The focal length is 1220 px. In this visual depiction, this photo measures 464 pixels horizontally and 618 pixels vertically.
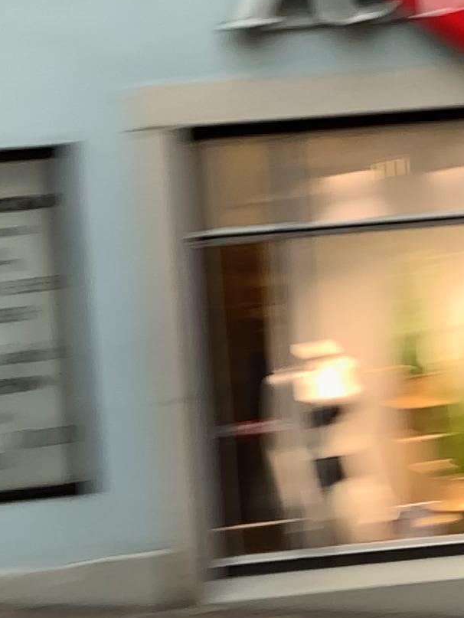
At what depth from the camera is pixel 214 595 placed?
475 cm

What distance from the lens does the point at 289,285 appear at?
4.92m

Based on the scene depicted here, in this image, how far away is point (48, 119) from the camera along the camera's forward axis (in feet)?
15.1

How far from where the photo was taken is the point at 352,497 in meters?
4.95

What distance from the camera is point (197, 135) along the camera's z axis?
4.69 m

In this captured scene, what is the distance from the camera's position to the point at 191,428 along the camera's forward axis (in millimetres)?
4738

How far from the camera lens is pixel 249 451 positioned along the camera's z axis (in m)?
4.79

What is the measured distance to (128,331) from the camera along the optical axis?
4700mm

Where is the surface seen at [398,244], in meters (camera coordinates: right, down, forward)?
(0.67, -0.26, 4.92)

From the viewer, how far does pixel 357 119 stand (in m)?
4.75
